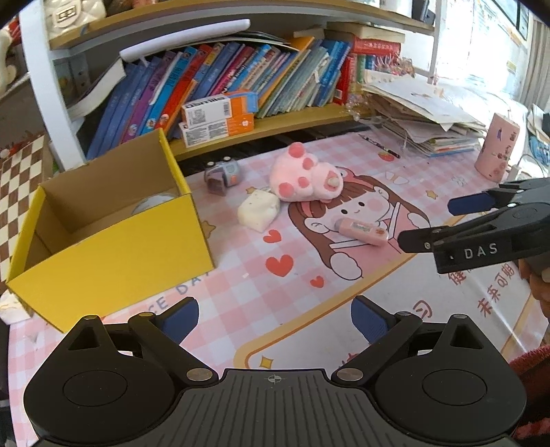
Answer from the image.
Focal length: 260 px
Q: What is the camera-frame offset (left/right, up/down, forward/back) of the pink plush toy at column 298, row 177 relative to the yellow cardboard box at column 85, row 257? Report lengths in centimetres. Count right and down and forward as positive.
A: (22, -10, 15)
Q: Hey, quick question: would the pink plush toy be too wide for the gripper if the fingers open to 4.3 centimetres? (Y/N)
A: Y
